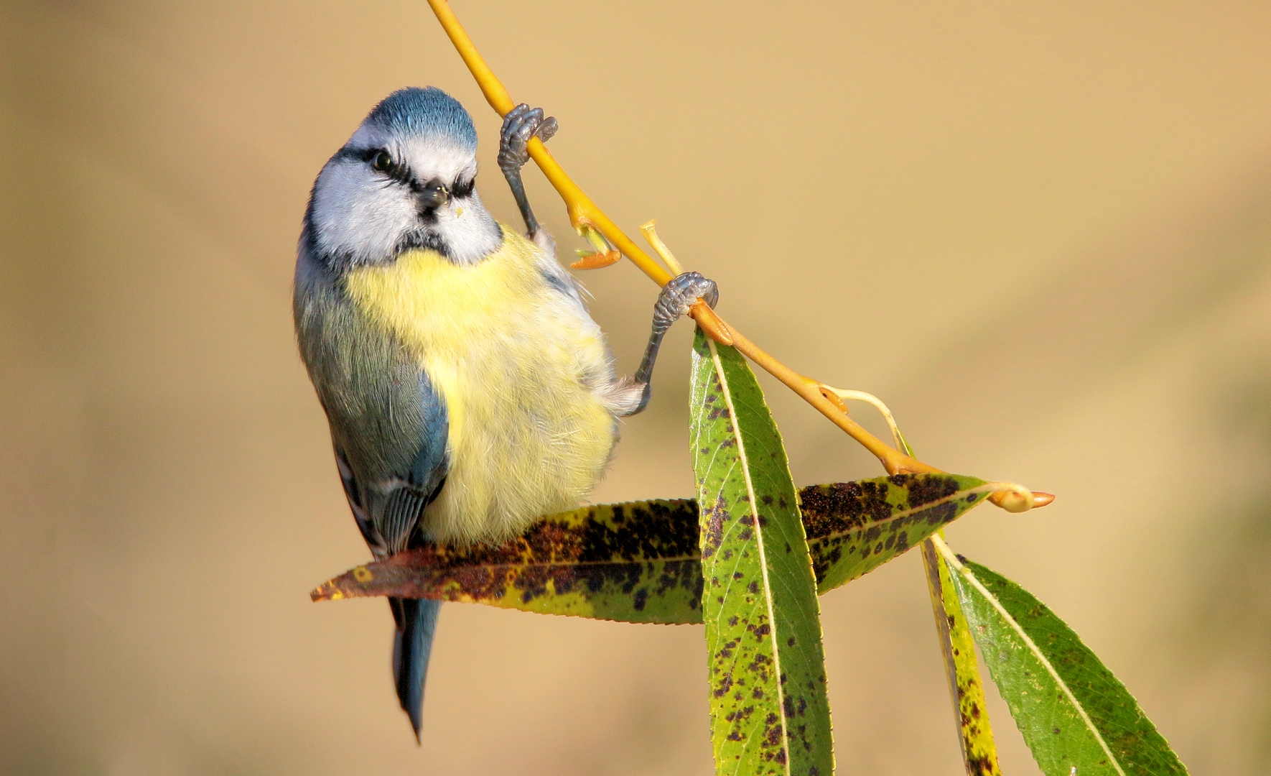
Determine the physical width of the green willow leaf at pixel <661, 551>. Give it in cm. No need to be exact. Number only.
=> 2
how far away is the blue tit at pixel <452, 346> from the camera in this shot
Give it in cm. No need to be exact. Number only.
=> 17
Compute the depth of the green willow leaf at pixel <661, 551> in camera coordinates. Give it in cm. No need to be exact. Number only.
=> 14
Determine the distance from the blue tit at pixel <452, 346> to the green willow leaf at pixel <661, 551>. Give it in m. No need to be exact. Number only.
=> 0.06
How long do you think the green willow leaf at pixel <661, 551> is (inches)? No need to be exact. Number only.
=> 4
